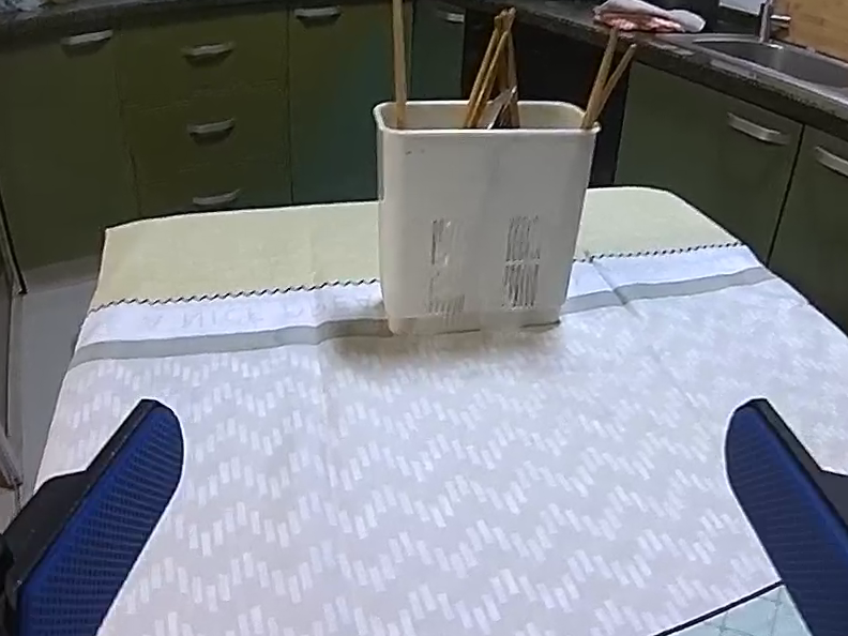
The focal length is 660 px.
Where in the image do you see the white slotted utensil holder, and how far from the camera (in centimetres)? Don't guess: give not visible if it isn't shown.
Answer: <483, 217>, 44.2 cm
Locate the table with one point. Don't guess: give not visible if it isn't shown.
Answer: <459, 541>
